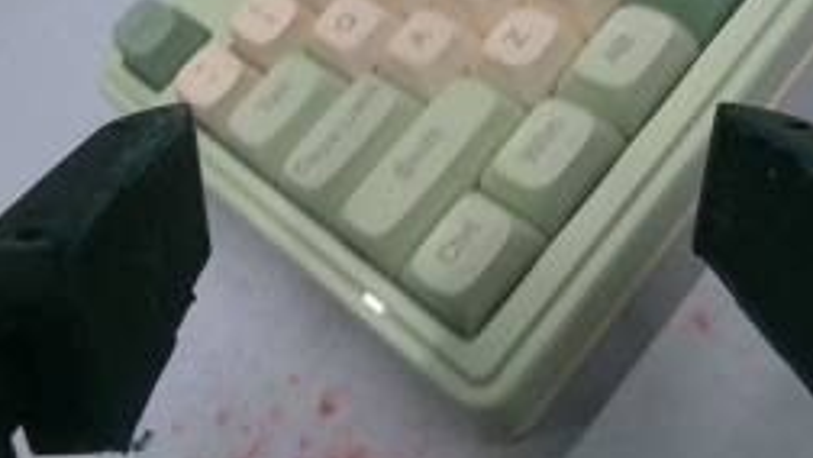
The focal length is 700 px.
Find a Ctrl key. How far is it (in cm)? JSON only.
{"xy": [475, 256], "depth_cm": 12.0}
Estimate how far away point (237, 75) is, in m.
0.156
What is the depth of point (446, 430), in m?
0.137
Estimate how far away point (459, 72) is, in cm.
14.4
